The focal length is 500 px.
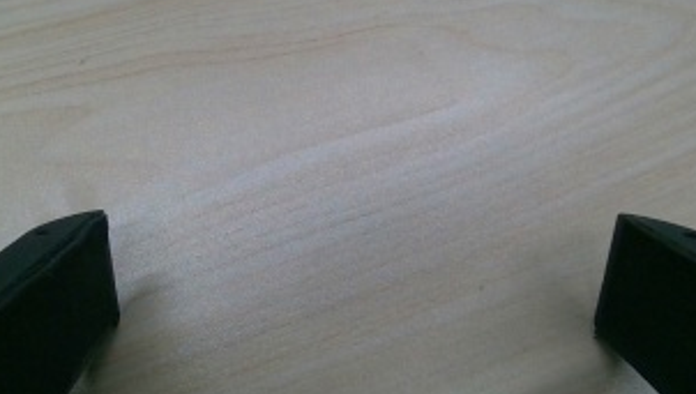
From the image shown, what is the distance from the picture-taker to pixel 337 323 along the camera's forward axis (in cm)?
9.8

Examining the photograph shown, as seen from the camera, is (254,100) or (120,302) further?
(254,100)

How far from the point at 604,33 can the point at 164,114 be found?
116 millimetres

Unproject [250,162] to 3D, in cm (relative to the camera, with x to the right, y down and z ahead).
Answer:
(-2.3, -0.8, 11.4)

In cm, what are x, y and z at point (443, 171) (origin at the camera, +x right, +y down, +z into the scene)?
(2.1, -0.6, 11.6)

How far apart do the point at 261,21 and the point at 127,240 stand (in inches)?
2.69

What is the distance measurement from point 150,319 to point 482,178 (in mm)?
77

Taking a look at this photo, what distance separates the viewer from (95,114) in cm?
11.8

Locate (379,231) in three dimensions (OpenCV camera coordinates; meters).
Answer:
(0.006, 0.007, 0.108)

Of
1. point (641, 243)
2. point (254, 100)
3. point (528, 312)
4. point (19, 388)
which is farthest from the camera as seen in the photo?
point (254, 100)

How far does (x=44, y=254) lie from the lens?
0.068 m

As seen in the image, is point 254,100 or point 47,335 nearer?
point 47,335

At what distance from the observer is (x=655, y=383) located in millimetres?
78

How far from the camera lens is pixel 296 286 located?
0.333ft

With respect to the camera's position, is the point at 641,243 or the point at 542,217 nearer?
the point at 641,243

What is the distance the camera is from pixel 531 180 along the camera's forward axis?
0.116 m

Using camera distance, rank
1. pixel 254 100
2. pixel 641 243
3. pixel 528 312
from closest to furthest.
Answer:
pixel 641 243
pixel 528 312
pixel 254 100

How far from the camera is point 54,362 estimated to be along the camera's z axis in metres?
0.066

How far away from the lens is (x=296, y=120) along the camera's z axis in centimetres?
12.0

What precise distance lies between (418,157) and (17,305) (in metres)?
0.085

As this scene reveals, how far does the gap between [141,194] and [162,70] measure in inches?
1.40

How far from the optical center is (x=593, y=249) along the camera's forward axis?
10.9 centimetres

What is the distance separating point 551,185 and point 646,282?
0.040 metres
